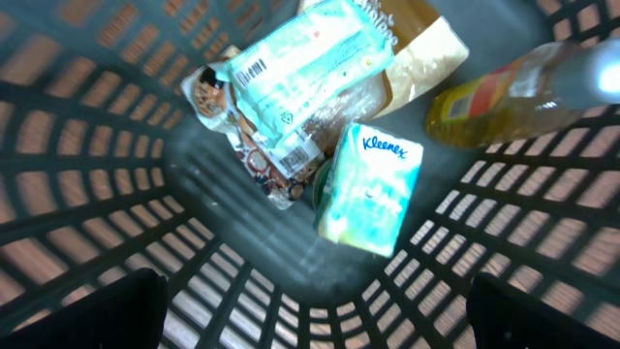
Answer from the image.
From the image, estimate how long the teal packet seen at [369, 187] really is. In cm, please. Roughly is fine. approx. 7 centimeters
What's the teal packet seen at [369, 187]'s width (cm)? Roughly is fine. approx. 5 centimeters
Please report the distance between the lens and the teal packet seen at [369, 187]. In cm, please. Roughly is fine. approx. 19 centimeters
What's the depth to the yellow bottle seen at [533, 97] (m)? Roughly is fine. approx. 0.18 meters
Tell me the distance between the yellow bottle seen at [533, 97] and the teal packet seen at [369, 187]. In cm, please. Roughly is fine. approx. 11 centimeters
